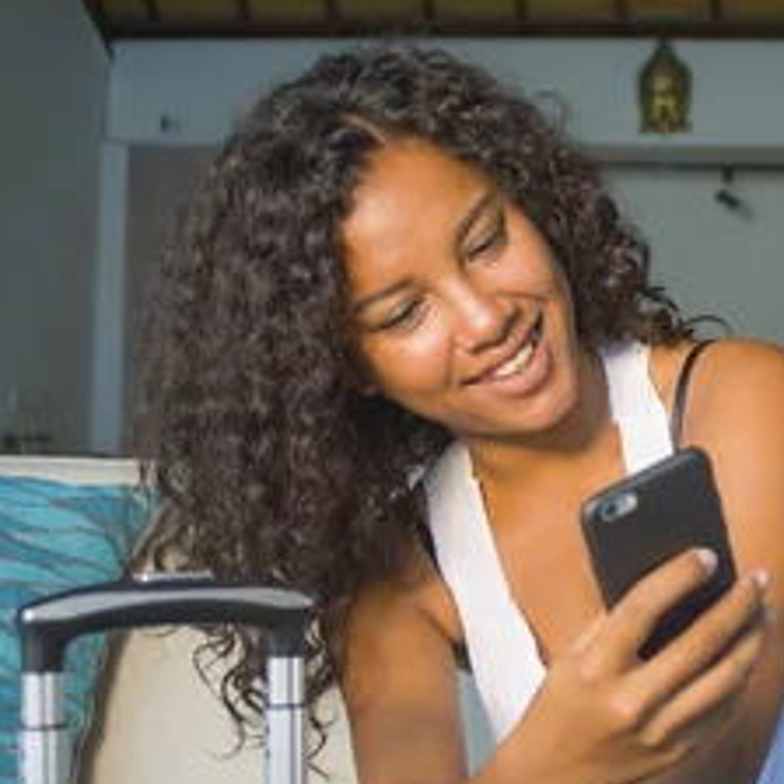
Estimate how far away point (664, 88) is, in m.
6.547
